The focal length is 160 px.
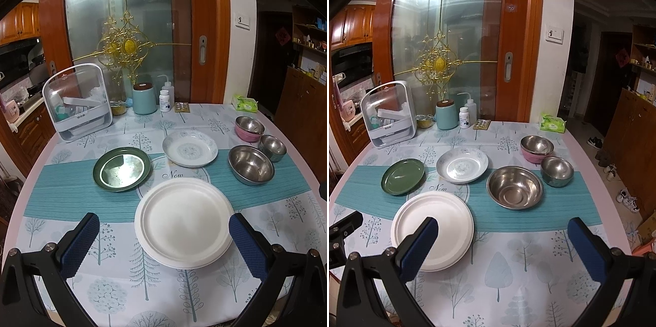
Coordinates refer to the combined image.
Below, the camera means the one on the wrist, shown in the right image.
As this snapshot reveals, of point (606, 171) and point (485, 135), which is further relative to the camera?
point (606, 171)

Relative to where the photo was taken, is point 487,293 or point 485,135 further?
point 485,135

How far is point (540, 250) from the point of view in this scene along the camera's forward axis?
1.004ft

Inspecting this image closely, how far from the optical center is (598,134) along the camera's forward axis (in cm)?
240.5

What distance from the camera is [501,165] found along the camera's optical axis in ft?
1.772

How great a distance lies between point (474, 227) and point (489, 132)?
1.551 feet

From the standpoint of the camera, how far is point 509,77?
68.9 centimetres

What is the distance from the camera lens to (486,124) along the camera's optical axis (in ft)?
2.546

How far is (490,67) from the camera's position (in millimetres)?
674

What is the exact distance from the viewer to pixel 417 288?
8.82 inches

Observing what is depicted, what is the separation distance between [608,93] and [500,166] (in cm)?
290.4

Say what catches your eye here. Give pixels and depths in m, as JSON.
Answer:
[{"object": "table", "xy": [527, 264], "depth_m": 0.282}]

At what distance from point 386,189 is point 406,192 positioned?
0.267ft

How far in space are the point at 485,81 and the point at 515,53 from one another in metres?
0.217

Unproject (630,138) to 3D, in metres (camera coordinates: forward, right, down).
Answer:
(1.281, 1.664, -0.350)

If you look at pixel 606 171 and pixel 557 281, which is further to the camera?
pixel 606 171

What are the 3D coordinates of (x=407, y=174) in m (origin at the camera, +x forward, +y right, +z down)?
(0.492, -0.308, 0.034)

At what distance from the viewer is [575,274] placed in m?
0.245
